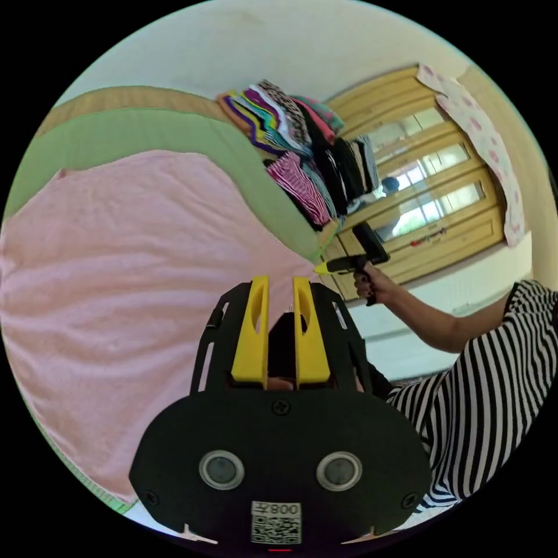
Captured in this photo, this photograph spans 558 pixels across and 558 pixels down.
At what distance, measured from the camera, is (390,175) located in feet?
3.566

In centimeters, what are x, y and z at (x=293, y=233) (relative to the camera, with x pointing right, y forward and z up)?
(4.3, 57.6, 18.2)

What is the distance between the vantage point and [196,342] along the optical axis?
249 millimetres

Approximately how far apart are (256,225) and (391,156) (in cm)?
155.2

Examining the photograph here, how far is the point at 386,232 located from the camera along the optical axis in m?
1.394

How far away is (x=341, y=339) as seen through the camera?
77 millimetres

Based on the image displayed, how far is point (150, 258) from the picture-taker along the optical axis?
0.692 ft

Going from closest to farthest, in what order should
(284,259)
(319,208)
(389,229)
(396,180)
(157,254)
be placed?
(157,254), (284,259), (319,208), (396,180), (389,229)

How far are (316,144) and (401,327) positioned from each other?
1950 mm

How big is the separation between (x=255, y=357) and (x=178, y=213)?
0.323 m

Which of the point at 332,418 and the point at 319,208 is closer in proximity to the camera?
the point at 332,418

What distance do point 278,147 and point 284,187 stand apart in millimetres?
367

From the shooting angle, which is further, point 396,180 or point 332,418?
point 396,180

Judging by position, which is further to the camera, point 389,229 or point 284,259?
point 389,229

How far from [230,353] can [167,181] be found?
38.6cm

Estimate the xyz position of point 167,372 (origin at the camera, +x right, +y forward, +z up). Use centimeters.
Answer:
(-18.2, 20.4, -14.2)

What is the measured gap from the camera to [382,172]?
1.106 metres

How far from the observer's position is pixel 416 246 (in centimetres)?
127.2

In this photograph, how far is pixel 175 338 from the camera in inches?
8.99

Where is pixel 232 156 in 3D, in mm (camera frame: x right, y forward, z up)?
(-181, 482, 471)

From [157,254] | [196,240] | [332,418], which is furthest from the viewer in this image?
[196,240]

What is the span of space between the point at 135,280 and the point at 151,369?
13.9cm

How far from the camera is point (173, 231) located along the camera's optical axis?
251 millimetres
